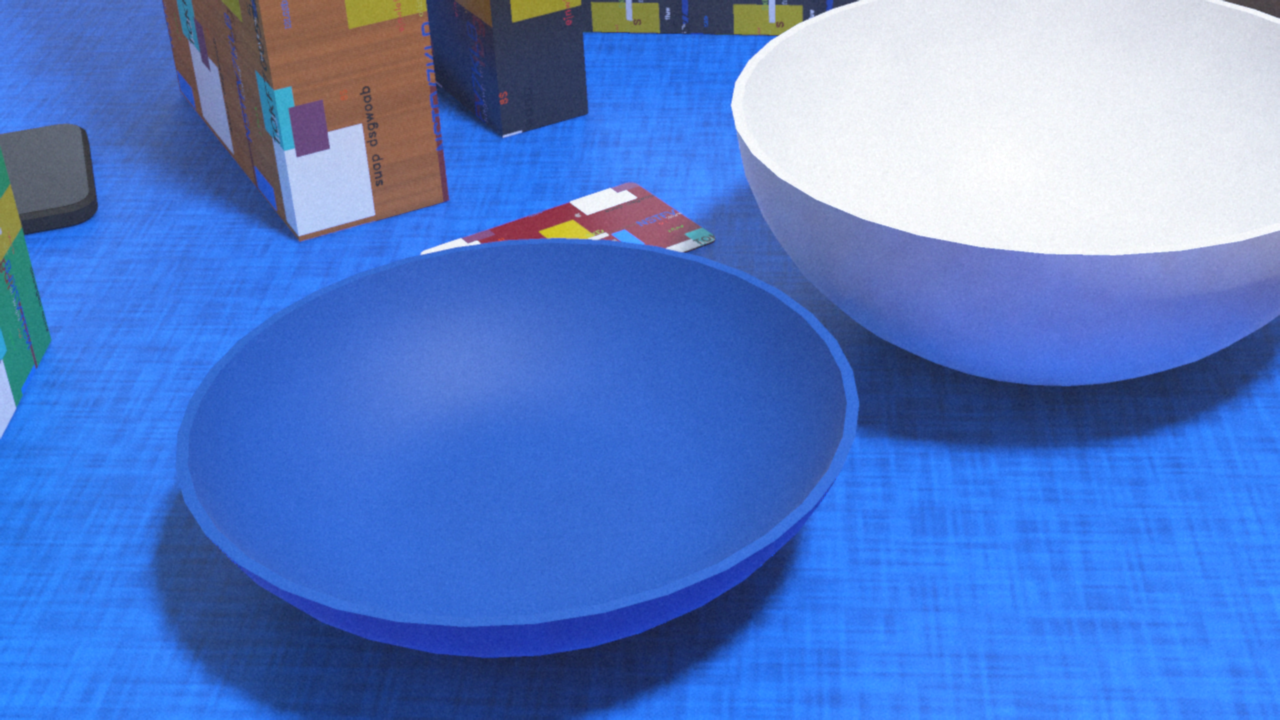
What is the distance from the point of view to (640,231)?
61.1cm

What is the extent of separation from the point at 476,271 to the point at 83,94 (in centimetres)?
28.7

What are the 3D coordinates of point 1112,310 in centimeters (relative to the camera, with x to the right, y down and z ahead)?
(11.9, -1.2, 45.4)

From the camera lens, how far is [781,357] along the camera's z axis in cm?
48.8

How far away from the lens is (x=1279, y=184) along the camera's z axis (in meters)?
0.552

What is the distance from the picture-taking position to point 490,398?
20.32 inches

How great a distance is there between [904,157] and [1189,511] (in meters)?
0.175

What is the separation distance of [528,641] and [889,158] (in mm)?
264

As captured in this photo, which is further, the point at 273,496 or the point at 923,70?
the point at 923,70

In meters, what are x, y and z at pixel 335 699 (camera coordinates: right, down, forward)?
(-0.072, 0.080, 0.426)

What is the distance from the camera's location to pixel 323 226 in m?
0.618

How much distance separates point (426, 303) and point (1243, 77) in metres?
0.268

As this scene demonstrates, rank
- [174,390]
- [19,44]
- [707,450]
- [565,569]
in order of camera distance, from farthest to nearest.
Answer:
[19,44]
[174,390]
[707,450]
[565,569]

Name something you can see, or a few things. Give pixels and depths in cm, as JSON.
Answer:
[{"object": "bowl", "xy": [1027, 170], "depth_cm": 60.2}]

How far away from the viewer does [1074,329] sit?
0.461 meters

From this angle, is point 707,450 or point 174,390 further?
point 174,390

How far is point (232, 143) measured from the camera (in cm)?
66.8

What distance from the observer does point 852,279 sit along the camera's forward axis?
1.586 ft
